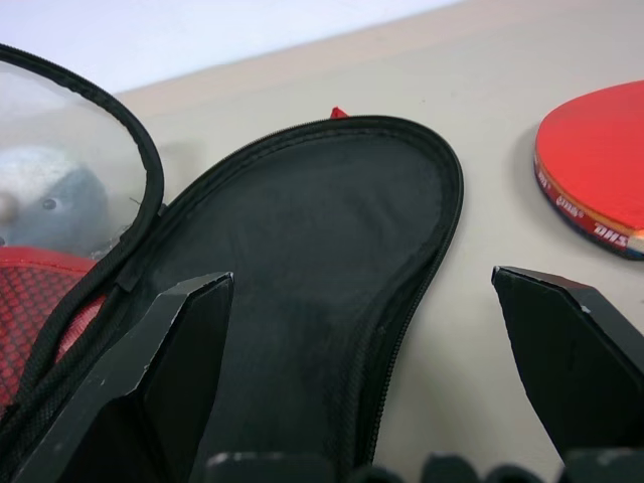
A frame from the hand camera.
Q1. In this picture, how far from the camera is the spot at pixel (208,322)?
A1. Approximately 8.2 centimeters.

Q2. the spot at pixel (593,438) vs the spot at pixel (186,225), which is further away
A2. I'd go with the spot at pixel (186,225).

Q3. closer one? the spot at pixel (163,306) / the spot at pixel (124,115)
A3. The spot at pixel (163,306) is closer to the camera.

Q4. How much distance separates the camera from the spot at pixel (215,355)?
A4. 8.6 centimeters.

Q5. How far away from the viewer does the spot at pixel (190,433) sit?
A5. I'd estimate 7.1 centimeters.

